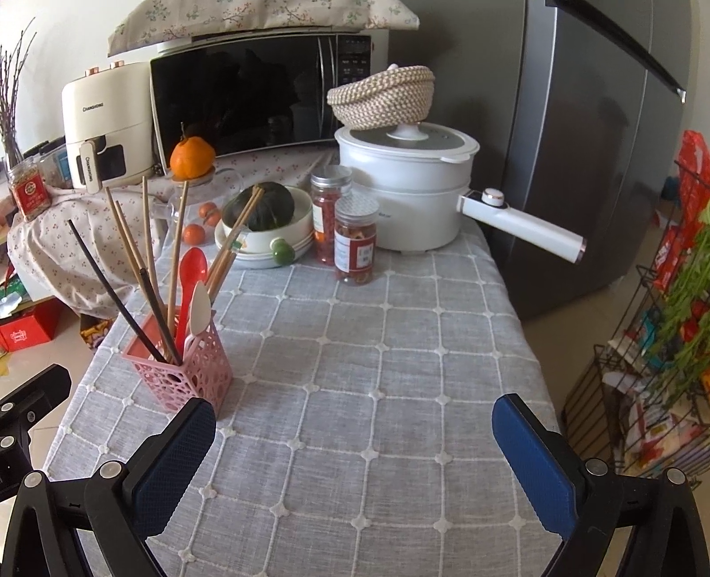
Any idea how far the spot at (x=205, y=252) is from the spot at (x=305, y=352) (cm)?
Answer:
Approx. 29.7 centimetres.
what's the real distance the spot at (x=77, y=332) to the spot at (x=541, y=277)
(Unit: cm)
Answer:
Approx. 138.6 centimetres.
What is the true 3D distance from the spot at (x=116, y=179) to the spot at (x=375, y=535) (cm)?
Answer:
Approx. 79.9 centimetres.
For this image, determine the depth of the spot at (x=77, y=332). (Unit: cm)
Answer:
Approx. 76.0 centimetres.
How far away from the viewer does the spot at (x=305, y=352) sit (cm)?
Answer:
Approx. 38.5 centimetres.
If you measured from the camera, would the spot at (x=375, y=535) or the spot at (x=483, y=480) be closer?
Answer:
The spot at (x=375, y=535).
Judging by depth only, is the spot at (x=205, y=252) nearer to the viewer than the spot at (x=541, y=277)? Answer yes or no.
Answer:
Yes.
